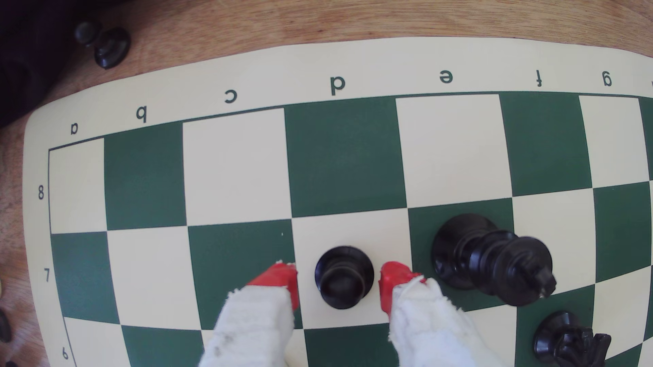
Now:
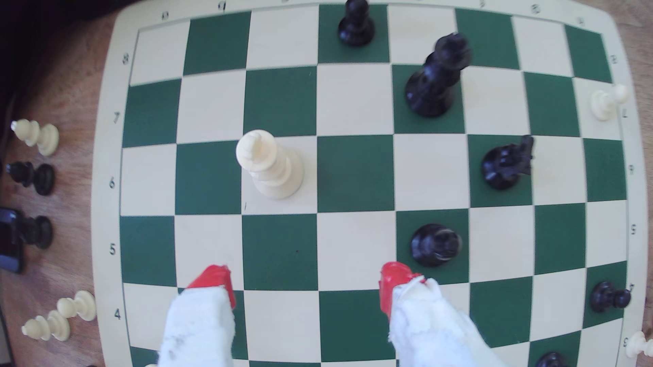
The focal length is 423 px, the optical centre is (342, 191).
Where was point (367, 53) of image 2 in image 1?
[372, 193]
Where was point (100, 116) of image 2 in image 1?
[30, 269]
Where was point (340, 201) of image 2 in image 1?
out of view
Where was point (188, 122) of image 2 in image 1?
[126, 300]
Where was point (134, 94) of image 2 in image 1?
[56, 247]
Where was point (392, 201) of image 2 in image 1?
out of view
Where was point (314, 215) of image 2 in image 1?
out of view
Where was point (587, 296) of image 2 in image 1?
out of view
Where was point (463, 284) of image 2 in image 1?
out of view
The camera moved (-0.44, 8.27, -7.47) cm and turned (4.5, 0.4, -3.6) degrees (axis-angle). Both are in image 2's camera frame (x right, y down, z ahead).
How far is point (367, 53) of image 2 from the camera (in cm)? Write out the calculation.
Same point in image 1: (372, 193)
Lens distortion: too large to triangulate
Depth ≈ 20.6 cm
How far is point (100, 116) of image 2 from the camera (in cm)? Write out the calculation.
Same point in image 1: (30, 269)
Lens distortion: too large to triangulate
Depth ≈ 20.7 cm
